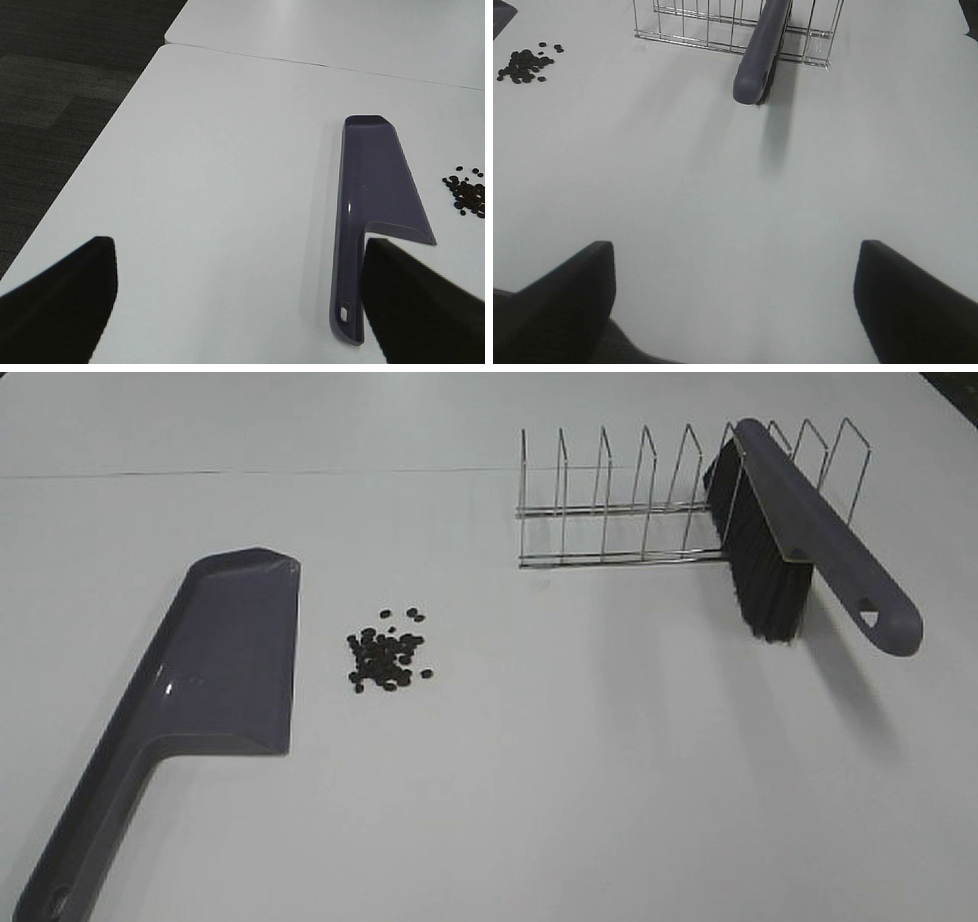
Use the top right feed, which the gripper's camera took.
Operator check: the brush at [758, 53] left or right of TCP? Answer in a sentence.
To reach the brush at [758, 53], the hand has to go right.
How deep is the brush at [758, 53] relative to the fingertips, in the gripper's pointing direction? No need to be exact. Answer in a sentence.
The axial distance from the jaws to the brush at [758, 53] is 11 inches.
